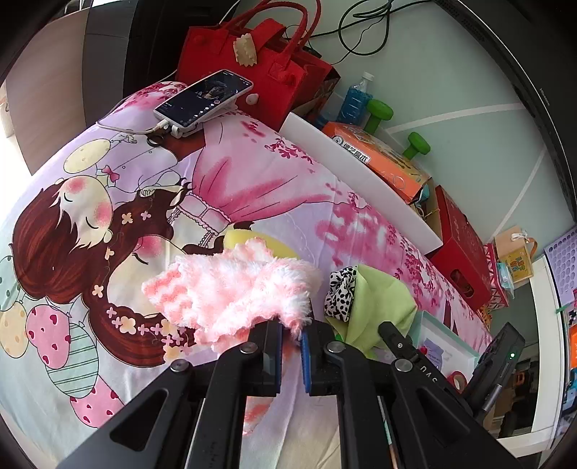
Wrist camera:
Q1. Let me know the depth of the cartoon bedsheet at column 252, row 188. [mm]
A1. The cartoon bedsheet at column 252, row 188 sits about 273 mm away.

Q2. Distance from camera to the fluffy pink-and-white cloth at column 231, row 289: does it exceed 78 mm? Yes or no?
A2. yes

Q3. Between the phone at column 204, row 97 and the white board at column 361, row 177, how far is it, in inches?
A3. Roughly 11.9 in.

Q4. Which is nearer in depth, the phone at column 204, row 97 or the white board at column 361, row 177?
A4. I'd say the phone.

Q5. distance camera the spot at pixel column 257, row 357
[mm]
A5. Estimated at 73 mm.

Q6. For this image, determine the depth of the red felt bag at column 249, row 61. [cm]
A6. Maybe 30.3 cm.

